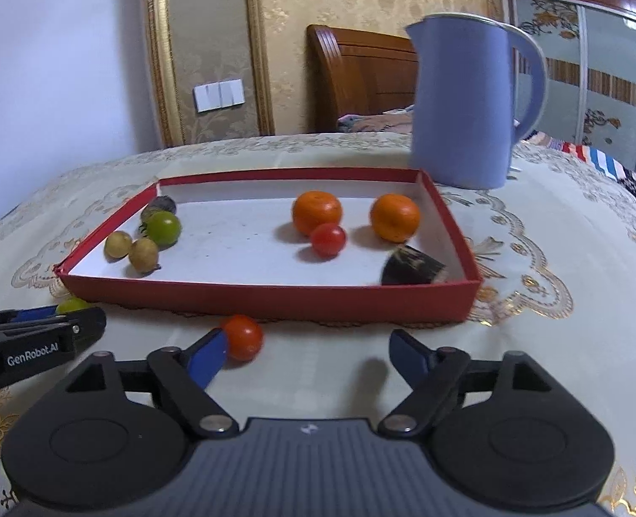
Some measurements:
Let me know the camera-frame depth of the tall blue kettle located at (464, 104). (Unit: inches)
12.8 in
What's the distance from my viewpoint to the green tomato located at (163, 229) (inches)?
10.5 in
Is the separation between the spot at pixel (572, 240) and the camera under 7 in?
no
